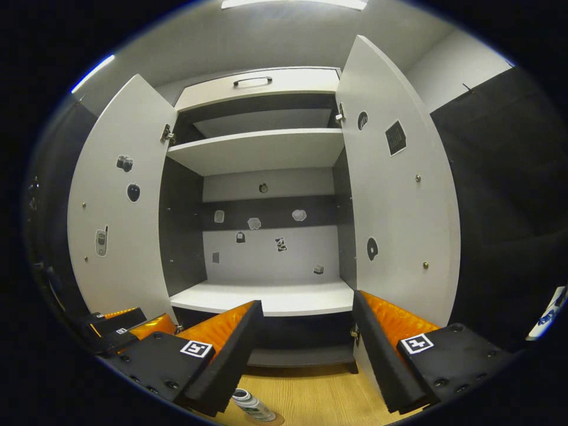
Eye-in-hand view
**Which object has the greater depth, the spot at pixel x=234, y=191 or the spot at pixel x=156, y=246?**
The spot at pixel x=234, y=191

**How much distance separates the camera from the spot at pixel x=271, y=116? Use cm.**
58.7 cm

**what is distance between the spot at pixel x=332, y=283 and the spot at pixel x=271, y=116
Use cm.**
70.0 cm

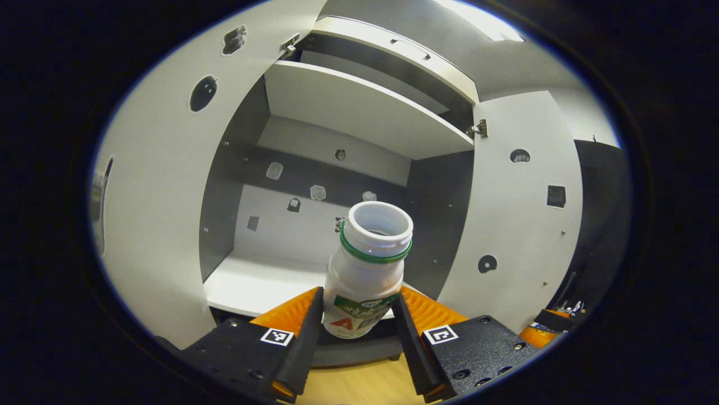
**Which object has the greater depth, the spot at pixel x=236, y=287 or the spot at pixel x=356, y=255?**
The spot at pixel x=236, y=287

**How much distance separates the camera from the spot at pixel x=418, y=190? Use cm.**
52.1 cm

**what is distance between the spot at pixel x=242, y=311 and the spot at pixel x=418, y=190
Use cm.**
54.4 cm

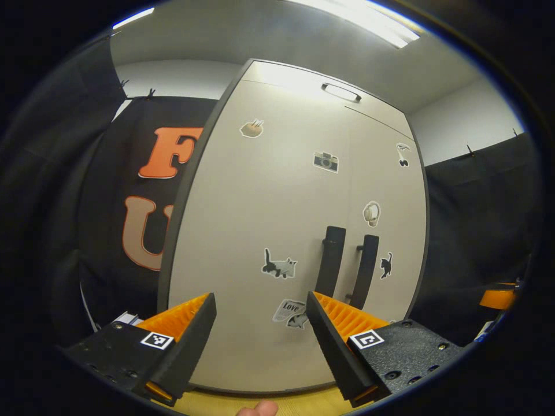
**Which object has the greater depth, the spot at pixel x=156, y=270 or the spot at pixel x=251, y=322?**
The spot at pixel x=156, y=270

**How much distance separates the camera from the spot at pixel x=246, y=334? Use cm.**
22.2 cm

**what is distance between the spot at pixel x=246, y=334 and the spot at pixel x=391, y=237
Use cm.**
32.3 cm

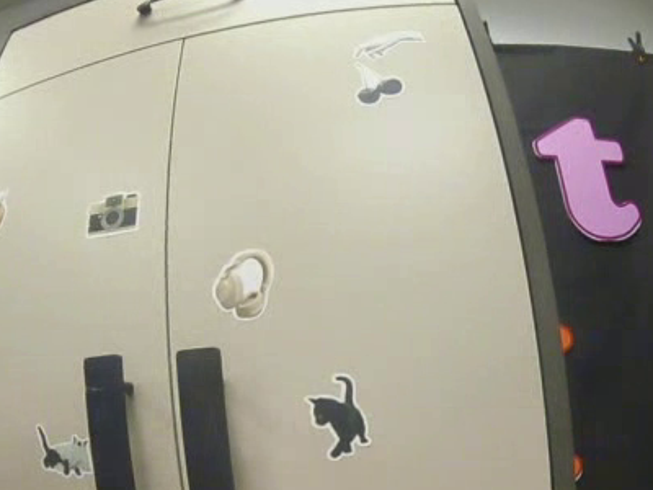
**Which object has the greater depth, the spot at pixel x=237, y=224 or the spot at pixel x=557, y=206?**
The spot at pixel x=557, y=206

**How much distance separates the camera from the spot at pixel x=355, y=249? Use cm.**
36.1 cm

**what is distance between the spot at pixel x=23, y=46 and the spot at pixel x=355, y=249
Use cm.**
52.9 cm

